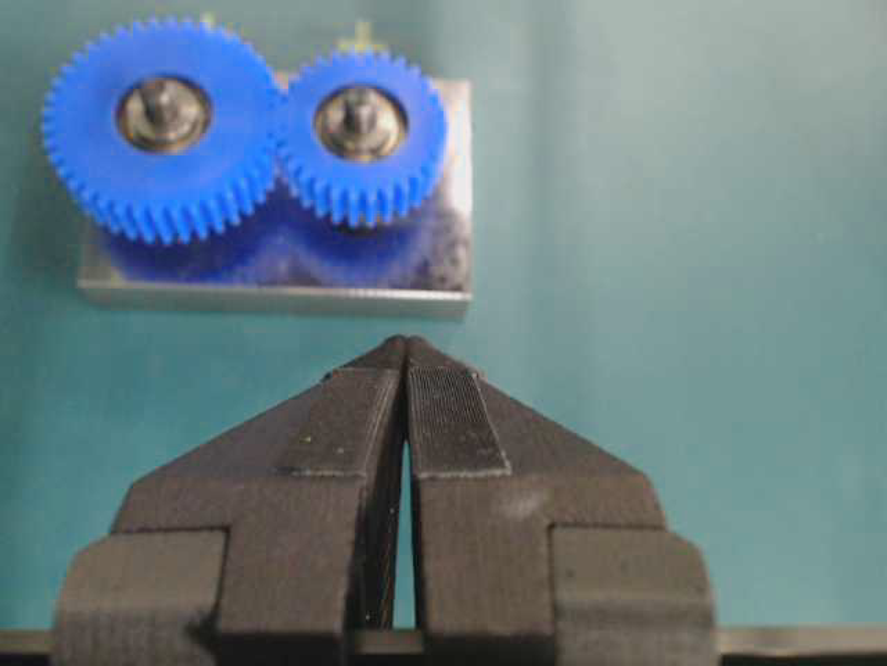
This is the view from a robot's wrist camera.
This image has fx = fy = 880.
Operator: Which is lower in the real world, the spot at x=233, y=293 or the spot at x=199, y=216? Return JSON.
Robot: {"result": "spot at x=233, y=293"}
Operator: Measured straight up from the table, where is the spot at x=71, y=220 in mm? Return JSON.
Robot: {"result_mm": 0}
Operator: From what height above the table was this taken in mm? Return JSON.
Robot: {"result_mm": 324}
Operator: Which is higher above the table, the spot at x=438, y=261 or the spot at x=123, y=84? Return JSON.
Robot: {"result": "spot at x=123, y=84"}
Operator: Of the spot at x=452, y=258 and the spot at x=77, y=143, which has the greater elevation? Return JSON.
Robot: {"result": "spot at x=77, y=143"}
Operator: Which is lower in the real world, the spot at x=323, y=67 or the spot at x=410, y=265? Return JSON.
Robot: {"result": "spot at x=410, y=265"}
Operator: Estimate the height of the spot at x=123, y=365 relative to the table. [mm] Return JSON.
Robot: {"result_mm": 0}
